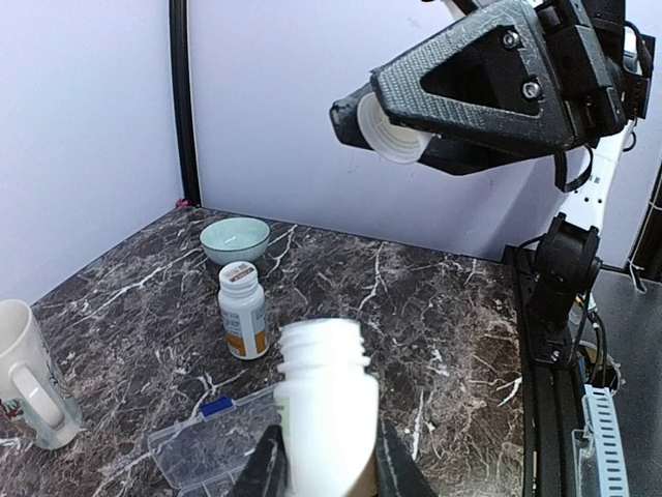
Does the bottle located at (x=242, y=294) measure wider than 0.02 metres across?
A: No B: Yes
B
